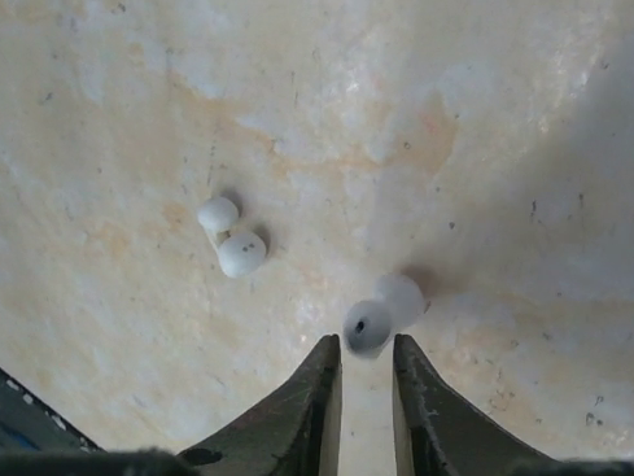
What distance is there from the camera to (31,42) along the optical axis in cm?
22.7

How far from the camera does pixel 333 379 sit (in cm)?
11.2

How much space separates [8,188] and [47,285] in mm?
53

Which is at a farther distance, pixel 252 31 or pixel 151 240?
pixel 151 240

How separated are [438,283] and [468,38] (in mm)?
66

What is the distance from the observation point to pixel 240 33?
0.543ft

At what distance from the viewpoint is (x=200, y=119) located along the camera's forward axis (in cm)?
19.0

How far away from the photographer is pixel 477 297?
152 millimetres

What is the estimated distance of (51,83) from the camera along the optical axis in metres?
0.231

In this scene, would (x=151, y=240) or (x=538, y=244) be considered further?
(x=151, y=240)

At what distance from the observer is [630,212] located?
4.67 inches

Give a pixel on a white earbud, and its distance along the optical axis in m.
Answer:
(377, 317), 0.150 m

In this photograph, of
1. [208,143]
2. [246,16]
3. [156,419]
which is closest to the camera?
[246,16]

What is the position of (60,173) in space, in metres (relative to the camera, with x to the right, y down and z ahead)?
(-0.108, -0.027, 0.254)

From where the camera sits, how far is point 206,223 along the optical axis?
0.632ft

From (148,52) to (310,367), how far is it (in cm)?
12.6

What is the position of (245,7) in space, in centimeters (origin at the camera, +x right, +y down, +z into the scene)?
(-1.9, -6.3, 16.1)

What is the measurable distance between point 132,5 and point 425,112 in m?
0.105
